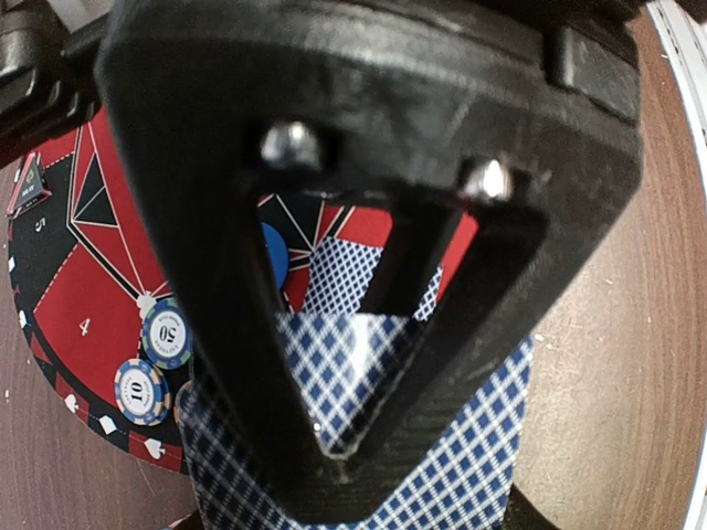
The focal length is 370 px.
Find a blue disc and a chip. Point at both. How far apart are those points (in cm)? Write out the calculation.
Blue disc: at (281, 253), depth ~ 19.0 cm
Chip: at (166, 330), depth ~ 18.9 cm
Offset across the image ~ 8.1 cm
Depth offset = 19.0 - 18.9 = 0.1 cm
Straight-line distance = sqrt(offset across the image**2 + depth offset**2) = sqrt(8.1**2 + 0.1**2) = 8.1 cm
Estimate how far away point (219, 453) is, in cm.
5.3
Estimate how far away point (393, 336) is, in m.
0.06
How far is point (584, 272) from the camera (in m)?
0.17
